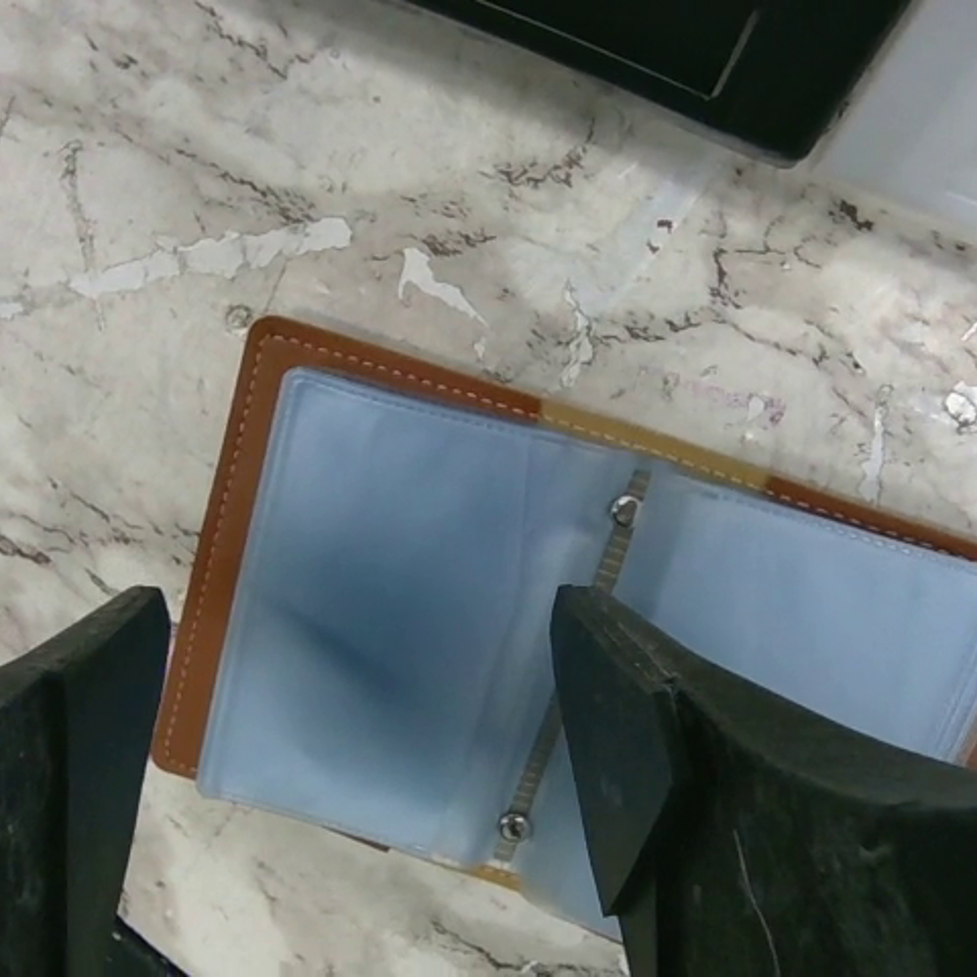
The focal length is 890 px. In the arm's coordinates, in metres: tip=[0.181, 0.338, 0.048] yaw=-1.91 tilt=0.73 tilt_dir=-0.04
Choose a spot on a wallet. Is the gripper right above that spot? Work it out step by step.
Wallet: at (428, 493)
Where the gripper would land: (395, 568)
Error right in the picture ≈ 0.006 m
Error up in the picture ≈ 0.015 m
Picture right, in the arm's axes = (cos(yaw), sin(yaw)) = (cos(-1.91), sin(-1.91)) = (-0.333, -0.943)
Picture up, in the arm's axes = (-sin(yaw), cos(yaw)) = (0.943, -0.333)
Move = error right * picture right + error up * picture up = 0.006 * (-0.333, -0.943) + 0.015 * (0.943, -0.333) = (0.012, -0.011) m
Target = tip + move = (0.181, 0.338) + (0.012, -0.011) = (0.193, 0.327) m
Distance to move = sqrt(0.012^2 + (-0.011)^2) = 0.016 m
Lined up (within 0.02 m)? 0.016 < 0.02, so yes
